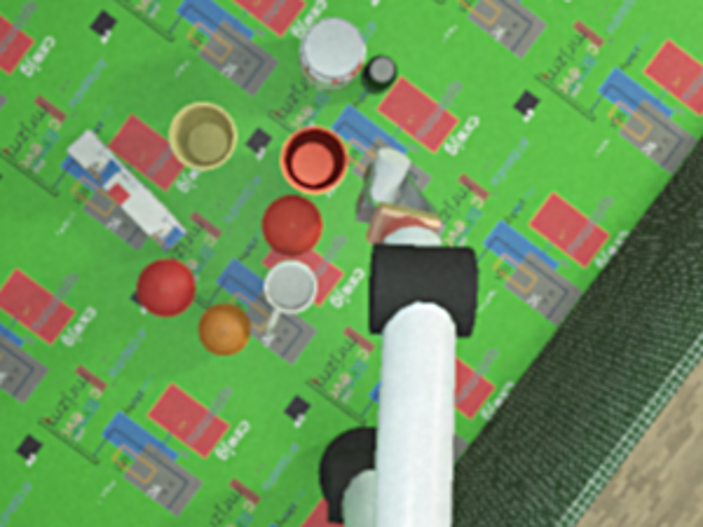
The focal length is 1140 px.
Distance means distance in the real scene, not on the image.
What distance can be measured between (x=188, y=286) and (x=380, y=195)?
28.5 cm

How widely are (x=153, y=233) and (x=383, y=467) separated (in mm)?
547

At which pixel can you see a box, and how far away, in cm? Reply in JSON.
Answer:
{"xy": [127, 190], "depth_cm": 152.4}

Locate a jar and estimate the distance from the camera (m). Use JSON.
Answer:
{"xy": [331, 55], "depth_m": 1.448}

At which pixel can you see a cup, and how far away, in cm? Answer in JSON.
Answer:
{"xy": [202, 137], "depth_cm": 156.1}

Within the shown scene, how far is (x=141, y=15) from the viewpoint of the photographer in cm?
155.5

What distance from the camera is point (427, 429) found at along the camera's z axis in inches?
44.86

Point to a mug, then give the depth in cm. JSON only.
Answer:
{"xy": [289, 289], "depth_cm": 157.5}

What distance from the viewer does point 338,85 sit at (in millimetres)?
1506

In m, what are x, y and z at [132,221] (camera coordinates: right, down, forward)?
(-0.301, -0.058, 1.562)

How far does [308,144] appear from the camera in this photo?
5.146 ft

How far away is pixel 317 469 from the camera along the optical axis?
5.210ft

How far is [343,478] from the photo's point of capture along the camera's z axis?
1454 mm

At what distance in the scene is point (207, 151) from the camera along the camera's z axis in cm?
156.2

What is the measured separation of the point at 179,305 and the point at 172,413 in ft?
0.547

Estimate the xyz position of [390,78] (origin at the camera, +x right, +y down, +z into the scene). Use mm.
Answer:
(50, -242, 1499)

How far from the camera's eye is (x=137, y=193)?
152.5 cm
